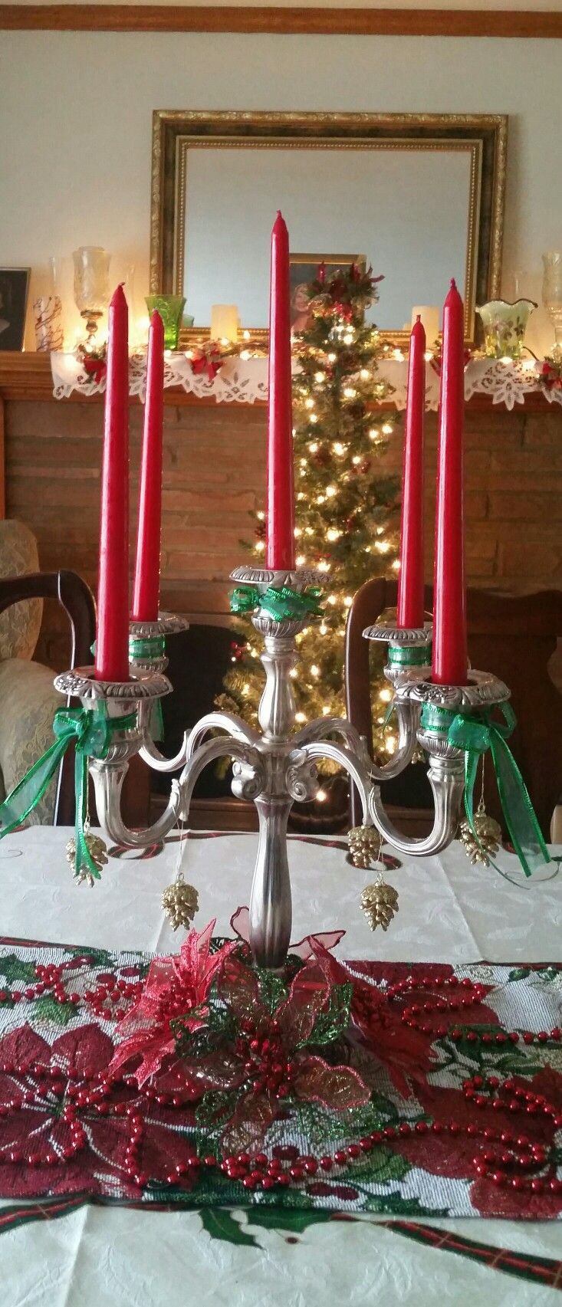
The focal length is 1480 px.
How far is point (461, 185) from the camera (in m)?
2.86
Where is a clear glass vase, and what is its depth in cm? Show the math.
Pixel: (92, 285)
Edge pixels: (90, 340), (92, 246)
Size in pixels = √((92 - 90)² + (340 - 246)²) = 94 px
Real size ≈ 17.8 cm
Depth = focal length · real size / size in pixels = 1480 · 17.8 / 94 = 280.3 cm
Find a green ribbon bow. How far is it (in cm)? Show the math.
Pixel: (504, 775)
Edge pixels: (432, 704), (541, 865)
Size in pixels = √((541 - 432)² + (865 - 704)²) = 194 px
Real size ≈ 12.9 cm
Depth = focal length · real size / size in pixels = 1480 · 12.9 / 194 = 98.4 cm
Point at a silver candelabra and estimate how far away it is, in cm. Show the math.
Pixel: (278, 748)
Edge pixels: (94, 760), (463, 756)
Size in pixels = √((463 - 94)² + (760 - 756)²) = 369 px
Real size ≈ 25.4 cm
Depth = focal length · real size / size in pixels = 1480 · 25.4 / 369 = 101.9 cm
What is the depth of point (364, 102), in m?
2.87
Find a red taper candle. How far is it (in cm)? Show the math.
Pixel: (451, 504)
Edge pixels: (447, 681), (451, 281)
Size in pixels = √((451 - 447)² + (681 - 281)²) = 400 px
Real size ≈ 25.9 cm
Depth = focal length · real size / size in pixels = 1480 · 25.9 / 400 = 95.8 cm
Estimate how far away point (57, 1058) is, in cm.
103.5
